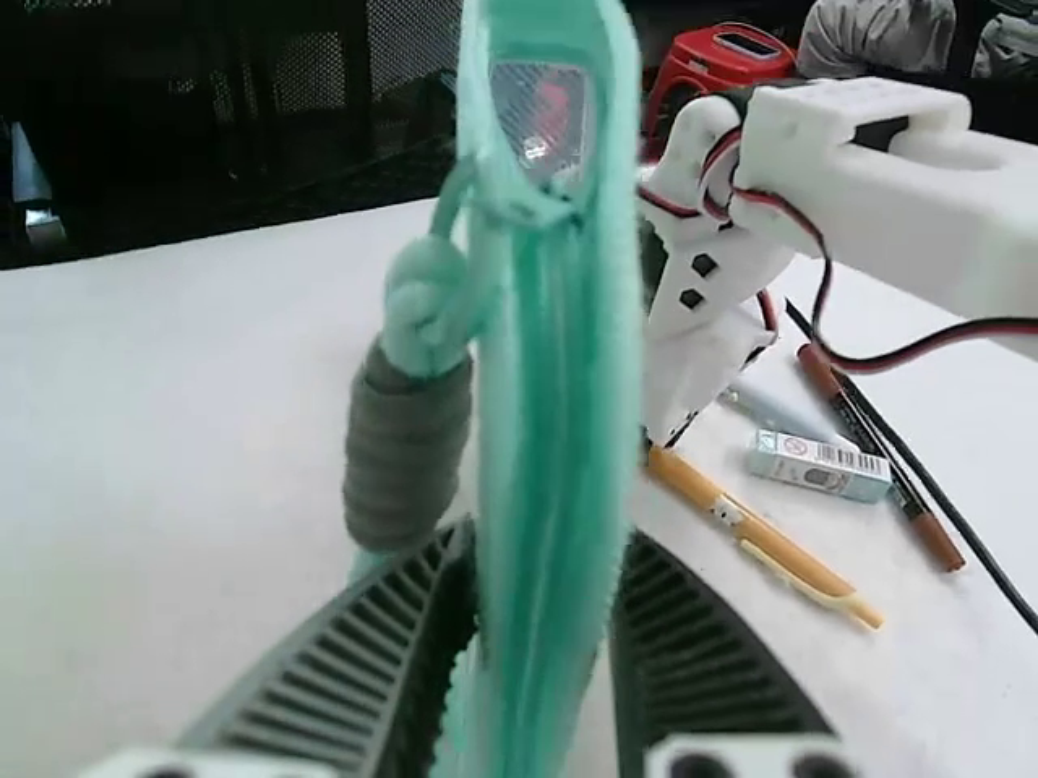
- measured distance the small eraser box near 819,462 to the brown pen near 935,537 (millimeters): 55
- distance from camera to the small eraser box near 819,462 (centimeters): 33.3
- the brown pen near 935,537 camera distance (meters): 0.315
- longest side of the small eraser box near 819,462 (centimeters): 6.2
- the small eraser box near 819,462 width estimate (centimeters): 2.3
